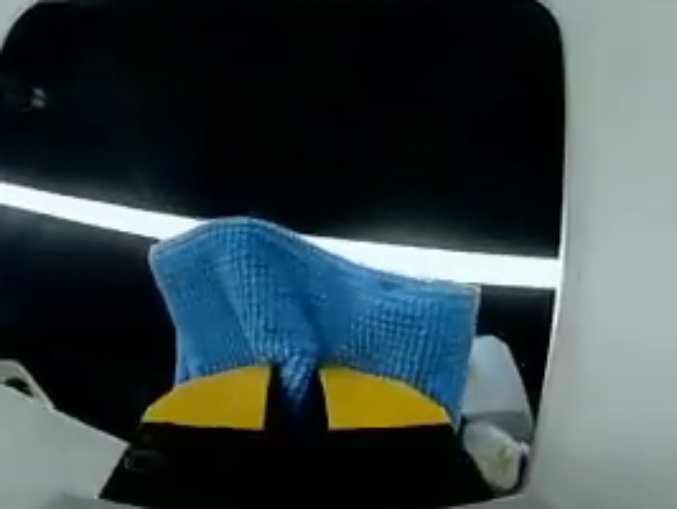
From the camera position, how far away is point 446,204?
0.471ft

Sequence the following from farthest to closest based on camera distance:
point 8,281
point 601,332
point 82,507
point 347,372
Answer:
point 8,281 → point 601,332 → point 347,372 → point 82,507

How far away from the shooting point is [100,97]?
0.18m

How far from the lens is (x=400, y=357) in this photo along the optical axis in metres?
0.11

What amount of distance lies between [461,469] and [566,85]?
4.49 inches

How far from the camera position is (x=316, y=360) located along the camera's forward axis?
115 millimetres

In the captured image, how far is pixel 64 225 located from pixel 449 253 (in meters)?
0.12

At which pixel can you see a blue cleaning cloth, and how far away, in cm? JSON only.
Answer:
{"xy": [304, 301], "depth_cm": 11.7}

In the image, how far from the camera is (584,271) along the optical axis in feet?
0.45

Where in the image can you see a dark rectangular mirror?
(265, 136)

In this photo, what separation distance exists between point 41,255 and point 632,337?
0.19 metres

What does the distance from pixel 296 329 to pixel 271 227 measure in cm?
2.4

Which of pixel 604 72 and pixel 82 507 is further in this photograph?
pixel 604 72

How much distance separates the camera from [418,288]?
0.11 m

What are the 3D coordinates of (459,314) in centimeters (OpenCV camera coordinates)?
(2.5, 1.3, 11.1)

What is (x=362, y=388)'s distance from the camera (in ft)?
0.35

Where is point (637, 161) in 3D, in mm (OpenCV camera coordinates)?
(90, -22, 141)

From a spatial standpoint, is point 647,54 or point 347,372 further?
point 647,54

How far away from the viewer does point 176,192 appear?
161 millimetres
